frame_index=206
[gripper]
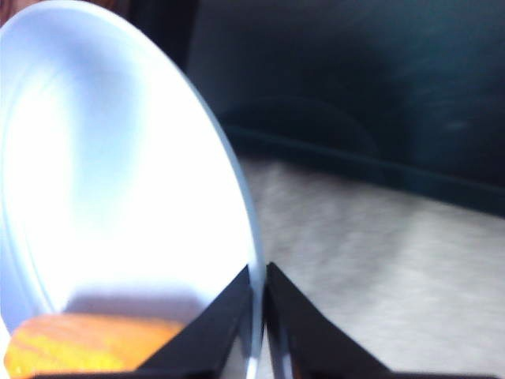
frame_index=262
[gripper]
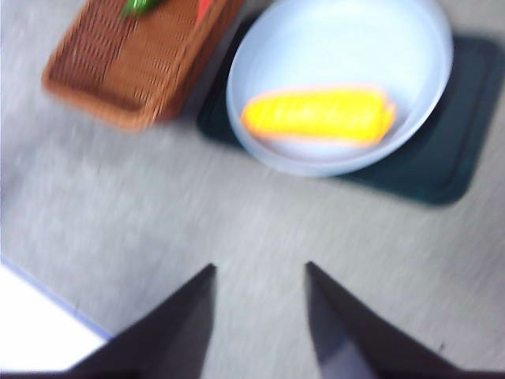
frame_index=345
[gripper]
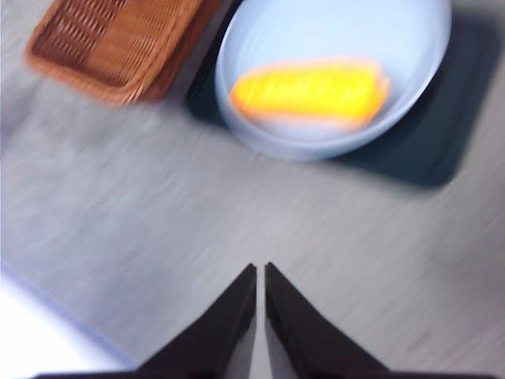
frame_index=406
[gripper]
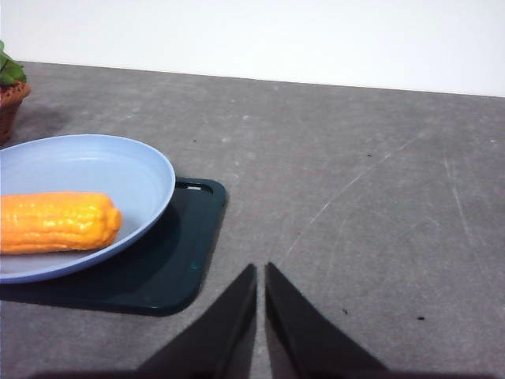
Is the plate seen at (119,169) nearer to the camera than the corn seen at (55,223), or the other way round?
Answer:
the corn
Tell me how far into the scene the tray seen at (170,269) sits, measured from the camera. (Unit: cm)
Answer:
about 27.1cm
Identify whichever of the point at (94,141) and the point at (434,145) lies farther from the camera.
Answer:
the point at (434,145)
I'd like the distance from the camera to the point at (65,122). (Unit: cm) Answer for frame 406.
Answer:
about 48.7cm
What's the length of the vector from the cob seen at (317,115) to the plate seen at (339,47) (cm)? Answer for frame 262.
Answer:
about 10.3cm
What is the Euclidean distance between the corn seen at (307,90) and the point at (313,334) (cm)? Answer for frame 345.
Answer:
about 24.2cm
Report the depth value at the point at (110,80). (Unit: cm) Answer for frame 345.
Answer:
about 42.1cm
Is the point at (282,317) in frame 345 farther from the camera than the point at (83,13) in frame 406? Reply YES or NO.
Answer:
NO
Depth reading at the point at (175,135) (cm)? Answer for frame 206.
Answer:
about 13.8cm
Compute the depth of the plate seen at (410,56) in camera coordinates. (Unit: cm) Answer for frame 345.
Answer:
about 30.5cm
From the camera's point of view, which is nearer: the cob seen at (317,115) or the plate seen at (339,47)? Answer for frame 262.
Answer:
the cob
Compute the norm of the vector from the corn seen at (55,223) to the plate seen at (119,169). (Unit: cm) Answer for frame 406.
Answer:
about 12.9cm
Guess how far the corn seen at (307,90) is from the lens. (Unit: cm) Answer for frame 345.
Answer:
about 28.9cm
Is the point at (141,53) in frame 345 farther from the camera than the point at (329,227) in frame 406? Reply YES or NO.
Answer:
YES
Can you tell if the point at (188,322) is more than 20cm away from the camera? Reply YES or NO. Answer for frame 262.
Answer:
NO
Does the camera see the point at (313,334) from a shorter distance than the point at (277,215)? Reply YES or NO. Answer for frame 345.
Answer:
YES
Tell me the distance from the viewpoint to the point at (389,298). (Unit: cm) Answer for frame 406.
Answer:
about 26.3cm
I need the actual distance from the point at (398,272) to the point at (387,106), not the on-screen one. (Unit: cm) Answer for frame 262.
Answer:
about 13.0cm
